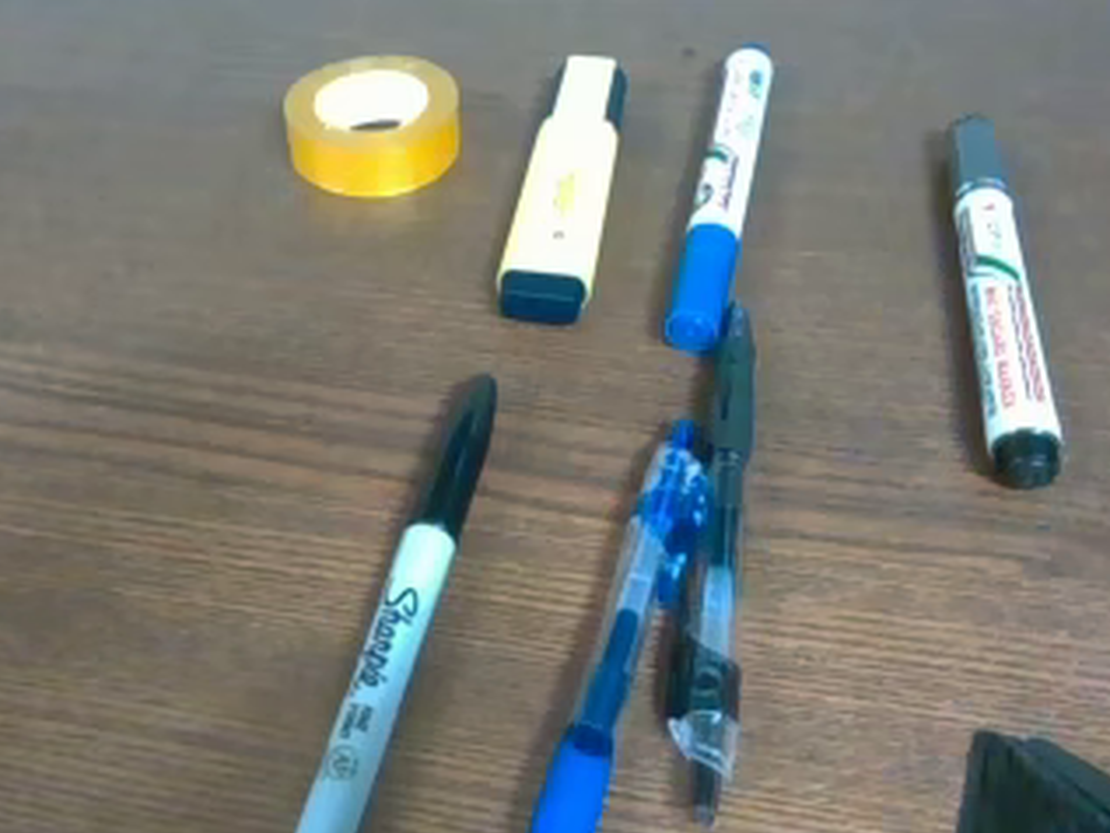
width (the yellowish tape roll at column 369, row 103): 5.3 centimeters
farther one between the white marker at column 337, row 803 and the blue pen at column 663, row 530: the blue pen
